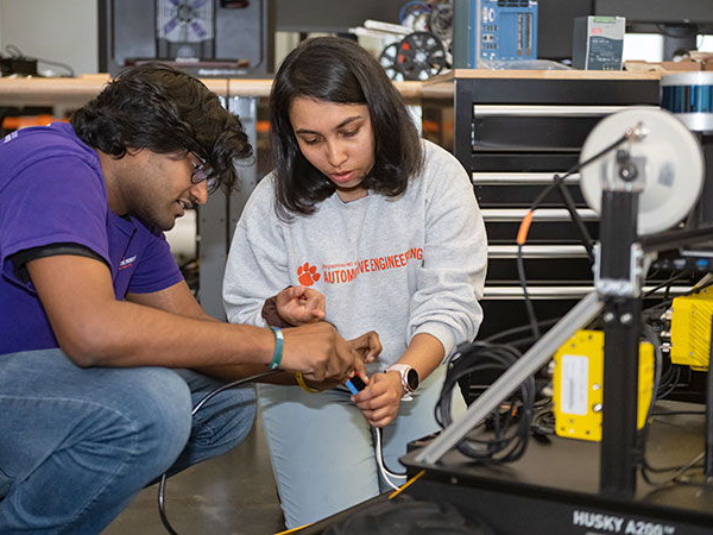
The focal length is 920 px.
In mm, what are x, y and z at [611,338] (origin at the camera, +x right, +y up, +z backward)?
(266, -74, -968)

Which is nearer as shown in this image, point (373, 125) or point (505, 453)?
point (505, 453)

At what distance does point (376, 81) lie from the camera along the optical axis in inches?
62.4

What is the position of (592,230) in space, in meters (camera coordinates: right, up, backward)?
(0.65, 0.10, -2.57)

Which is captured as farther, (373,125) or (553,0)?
(553,0)

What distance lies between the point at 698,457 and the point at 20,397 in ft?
2.99

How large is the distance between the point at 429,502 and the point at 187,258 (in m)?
4.20

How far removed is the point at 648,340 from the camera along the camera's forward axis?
1.07 m

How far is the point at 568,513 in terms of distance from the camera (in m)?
1.03

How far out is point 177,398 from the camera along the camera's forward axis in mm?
1353

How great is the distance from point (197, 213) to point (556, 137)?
120 cm

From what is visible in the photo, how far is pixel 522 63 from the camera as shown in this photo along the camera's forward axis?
2518 millimetres

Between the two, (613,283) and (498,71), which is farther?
(498,71)

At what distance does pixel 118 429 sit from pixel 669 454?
2.43ft

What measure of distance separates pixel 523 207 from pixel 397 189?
3.00ft

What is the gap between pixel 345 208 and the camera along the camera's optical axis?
173cm

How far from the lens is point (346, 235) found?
1.72 m

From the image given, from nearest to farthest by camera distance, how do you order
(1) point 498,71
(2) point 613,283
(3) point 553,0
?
(2) point 613,283 → (1) point 498,71 → (3) point 553,0

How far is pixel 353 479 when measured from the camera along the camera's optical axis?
1.64 m

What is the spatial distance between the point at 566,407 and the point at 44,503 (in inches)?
29.3

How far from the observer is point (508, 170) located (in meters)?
2.50

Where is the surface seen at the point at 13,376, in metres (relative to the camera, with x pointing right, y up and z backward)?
(-0.49, -0.15, -1.30)

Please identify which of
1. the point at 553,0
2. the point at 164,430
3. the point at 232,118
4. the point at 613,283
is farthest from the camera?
the point at 553,0
